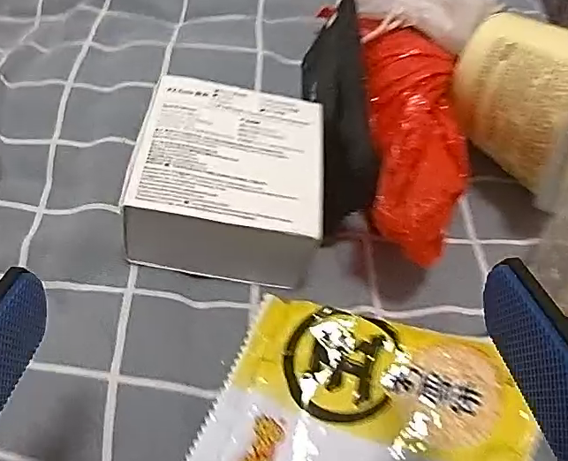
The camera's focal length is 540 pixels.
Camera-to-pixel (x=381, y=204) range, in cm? It's 18.6 cm away.
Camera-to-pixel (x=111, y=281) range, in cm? It's 20.4 cm away.
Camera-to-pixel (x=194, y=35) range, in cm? It's 28.9 cm away.
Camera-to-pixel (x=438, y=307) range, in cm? It's 20.9 cm away.
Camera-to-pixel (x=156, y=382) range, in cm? It's 18.3 cm away.
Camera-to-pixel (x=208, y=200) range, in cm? It's 18.7 cm away.
